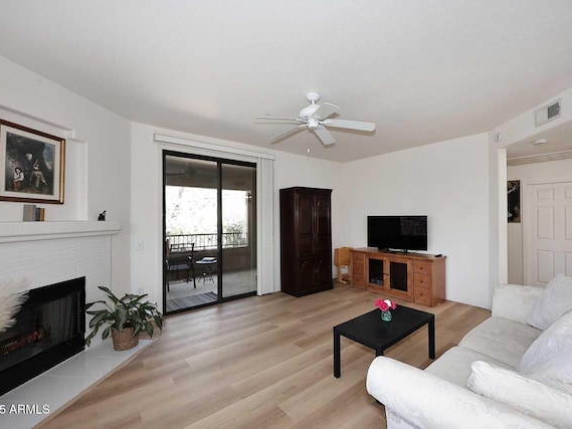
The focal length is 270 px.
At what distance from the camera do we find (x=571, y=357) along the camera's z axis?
112 cm

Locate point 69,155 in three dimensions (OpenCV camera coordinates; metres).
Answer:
(-2.14, -0.59, 2.79)

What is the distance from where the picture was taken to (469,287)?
4015 millimetres

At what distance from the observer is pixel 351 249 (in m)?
5.27

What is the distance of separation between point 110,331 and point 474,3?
4095 millimetres

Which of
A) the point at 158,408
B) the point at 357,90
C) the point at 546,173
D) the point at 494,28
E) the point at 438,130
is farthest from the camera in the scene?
the point at 546,173

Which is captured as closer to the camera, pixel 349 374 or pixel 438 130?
pixel 349 374

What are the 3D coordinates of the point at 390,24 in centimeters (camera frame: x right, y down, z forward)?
(67, -120, 167)

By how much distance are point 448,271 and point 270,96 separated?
3.86 meters

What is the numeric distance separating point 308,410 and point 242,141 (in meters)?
3.66

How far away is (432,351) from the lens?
2.55 m

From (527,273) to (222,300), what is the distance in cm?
539

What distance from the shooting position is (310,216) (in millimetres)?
4858

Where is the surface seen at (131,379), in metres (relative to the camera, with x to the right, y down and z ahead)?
(-1.34, 1.43, 2.41)

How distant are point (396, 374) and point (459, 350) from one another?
101 cm

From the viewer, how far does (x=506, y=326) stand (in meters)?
2.17

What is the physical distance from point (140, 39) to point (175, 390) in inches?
104

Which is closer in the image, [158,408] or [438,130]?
[158,408]

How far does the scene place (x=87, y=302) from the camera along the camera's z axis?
2.85 metres

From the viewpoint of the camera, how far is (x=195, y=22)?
67.5 inches

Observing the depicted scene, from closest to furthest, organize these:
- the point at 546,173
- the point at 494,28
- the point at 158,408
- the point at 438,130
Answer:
1. the point at 494,28
2. the point at 158,408
3. the point at 438,130
4. the point at 546,173

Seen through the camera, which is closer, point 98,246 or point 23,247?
point 23,247

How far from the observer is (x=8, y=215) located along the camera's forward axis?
2268 millimetres
